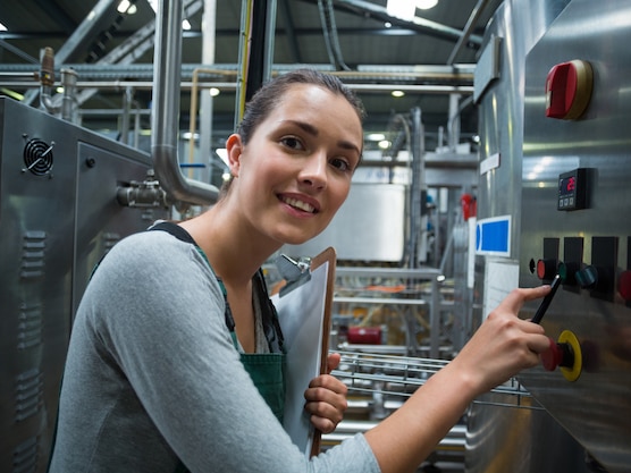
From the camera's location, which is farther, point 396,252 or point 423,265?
point 423,265

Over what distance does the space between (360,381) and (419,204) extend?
1193 millimetres

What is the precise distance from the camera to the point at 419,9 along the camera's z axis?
2049 millimetres

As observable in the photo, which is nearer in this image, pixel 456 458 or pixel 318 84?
pixel 318 84

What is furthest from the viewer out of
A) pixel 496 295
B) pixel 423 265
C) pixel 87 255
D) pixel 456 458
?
pixel 423 265

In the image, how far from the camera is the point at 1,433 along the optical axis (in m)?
1.15

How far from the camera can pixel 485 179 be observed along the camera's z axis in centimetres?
133

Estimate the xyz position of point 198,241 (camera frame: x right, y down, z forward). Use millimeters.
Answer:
(-189, 7, 721)

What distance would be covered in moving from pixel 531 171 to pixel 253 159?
486 mm

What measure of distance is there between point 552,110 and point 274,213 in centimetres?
43

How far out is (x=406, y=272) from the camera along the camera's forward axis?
2.46m

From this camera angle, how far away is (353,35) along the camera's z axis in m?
2.99

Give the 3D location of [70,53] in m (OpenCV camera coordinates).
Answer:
(-1.32, -0.99, 2.44)

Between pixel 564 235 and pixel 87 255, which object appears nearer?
pixel 564 235

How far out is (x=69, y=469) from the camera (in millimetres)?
613

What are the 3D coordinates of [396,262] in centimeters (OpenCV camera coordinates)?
(60, 19, 328)

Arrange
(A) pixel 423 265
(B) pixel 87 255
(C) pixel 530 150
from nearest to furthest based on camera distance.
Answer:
(C) pixel 530 150, (B) pixel 87 255, (A) pixel 423 265

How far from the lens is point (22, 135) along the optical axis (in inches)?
46.3

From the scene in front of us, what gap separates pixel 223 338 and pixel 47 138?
107 centimetres

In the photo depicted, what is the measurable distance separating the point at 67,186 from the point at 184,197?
0.37 meters

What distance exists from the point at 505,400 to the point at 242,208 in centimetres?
92

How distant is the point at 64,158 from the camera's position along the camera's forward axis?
137 centimetres

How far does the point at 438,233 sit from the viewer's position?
474 cm
